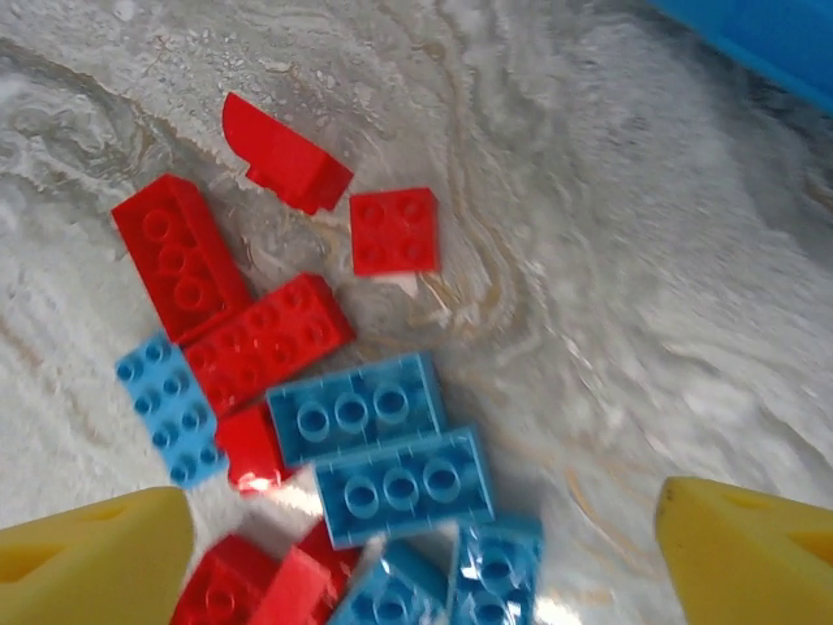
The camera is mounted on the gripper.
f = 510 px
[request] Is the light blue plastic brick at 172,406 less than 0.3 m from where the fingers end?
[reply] Yes.
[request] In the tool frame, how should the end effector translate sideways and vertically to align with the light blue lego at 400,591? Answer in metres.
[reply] To line the gripper up with the light blue lego at 400,591 in its own frame, it should move 0.01 m left and 0.11 m down.
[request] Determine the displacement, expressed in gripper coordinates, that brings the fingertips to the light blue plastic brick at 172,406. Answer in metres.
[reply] You'd move 0.10 m left, 0.05 m down and 0.11 m forward.
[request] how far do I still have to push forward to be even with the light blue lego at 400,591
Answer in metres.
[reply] Something like 0.06 m.
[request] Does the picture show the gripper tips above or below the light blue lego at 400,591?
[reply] In the picture, the gripper tips are above the light blue lego at 400,591.
